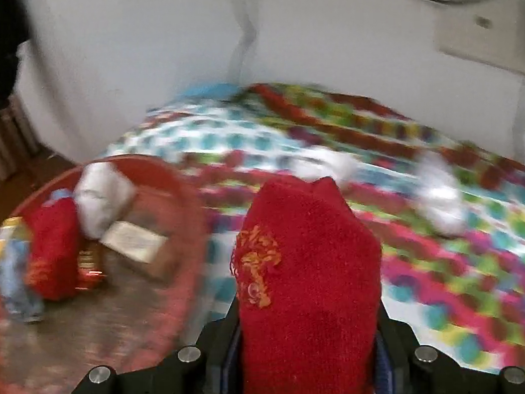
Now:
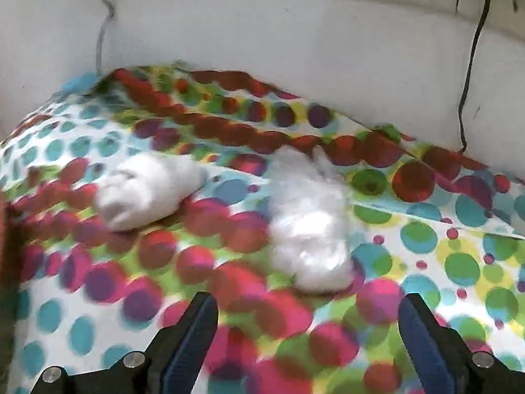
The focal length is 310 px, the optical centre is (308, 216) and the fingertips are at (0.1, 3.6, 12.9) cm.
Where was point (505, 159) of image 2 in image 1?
out of view
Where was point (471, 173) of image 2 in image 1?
[524, 174]
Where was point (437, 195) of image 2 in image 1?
[504, 186]
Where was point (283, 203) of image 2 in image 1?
[426, 185]
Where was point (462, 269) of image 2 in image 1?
[522, 229]
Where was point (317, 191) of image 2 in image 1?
[446, 176]
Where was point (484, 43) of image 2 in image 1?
out of view
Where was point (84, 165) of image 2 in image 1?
[240, 155]
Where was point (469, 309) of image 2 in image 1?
out of view
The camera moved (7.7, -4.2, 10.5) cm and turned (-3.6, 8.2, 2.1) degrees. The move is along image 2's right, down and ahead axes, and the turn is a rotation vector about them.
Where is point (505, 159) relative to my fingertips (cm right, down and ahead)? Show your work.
In image 1: out of view, so can't triangulate
Depth by eye ≈ 20.7 cm
Right of the camera ≈ 15.6 cm
Down from the camera ≈ -4.5 cm
Offset = (right, down, depth) - fingertips = (15.6, -4.5, 20.7) - (0.1, 3.6, 12.9) = (15.5, -8.1, 7.8) cm
If I closed now, would that point be between the fingertips? no
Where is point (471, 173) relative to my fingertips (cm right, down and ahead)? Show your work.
In image 1: (524, 174)
Lens distortion: too large to triangulate
Depth by eye ≈ 21.1 cm
Right of the camera ≈ 12.4 cm
Down from the camera ≈ -3.3 cm
Offset = (right, down, depth) - fingertips = (12.4, -3.3, 21.1) - (0.1, 3.6, 12.9) = (12.3, -6.9, 8.2) cm
If I closed now, would that point be between the fingertips? no
